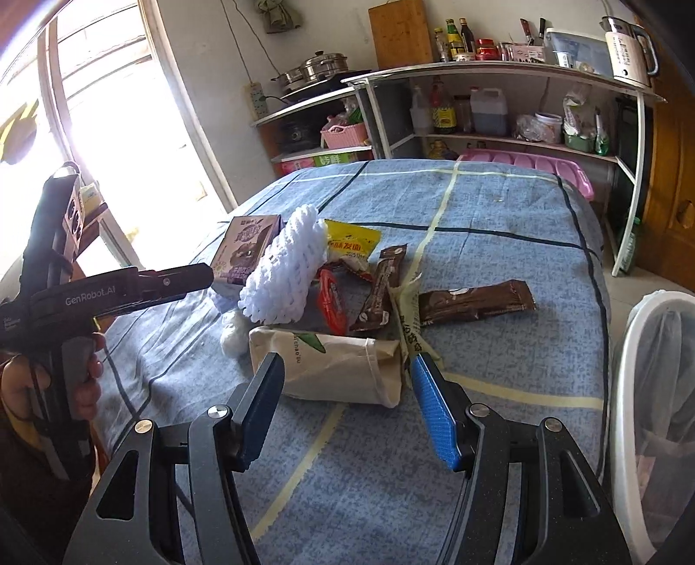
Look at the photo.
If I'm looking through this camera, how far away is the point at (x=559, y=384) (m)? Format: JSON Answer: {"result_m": 0.110}
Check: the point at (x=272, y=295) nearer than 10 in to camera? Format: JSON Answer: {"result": true}
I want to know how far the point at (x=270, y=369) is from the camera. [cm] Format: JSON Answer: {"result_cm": 10.3}
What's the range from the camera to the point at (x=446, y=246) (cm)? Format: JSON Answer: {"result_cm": 22.3}
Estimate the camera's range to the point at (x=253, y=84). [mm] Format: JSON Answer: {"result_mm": 1065}
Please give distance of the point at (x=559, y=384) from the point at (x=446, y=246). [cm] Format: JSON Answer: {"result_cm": 15.1}
